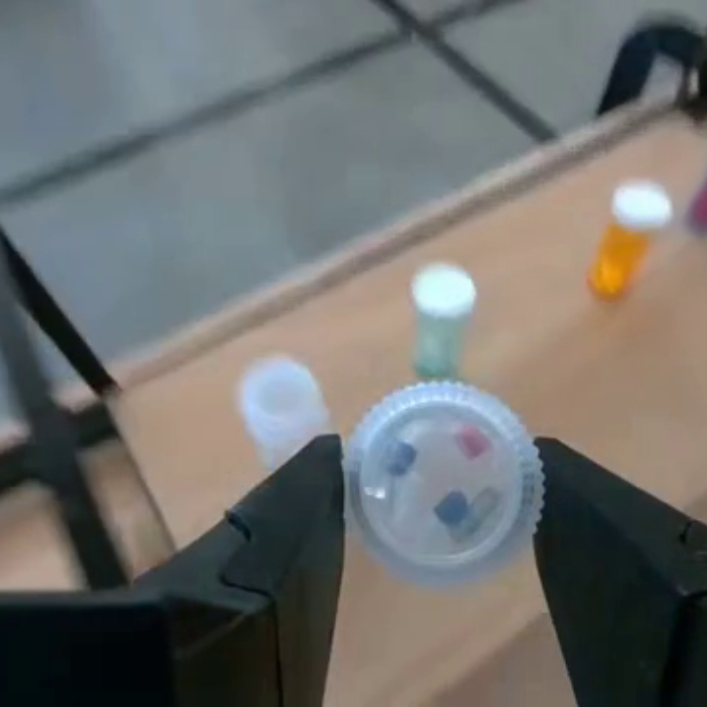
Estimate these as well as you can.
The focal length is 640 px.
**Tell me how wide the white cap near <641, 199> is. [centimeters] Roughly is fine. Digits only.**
3

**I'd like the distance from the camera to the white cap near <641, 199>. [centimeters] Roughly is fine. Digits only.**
30

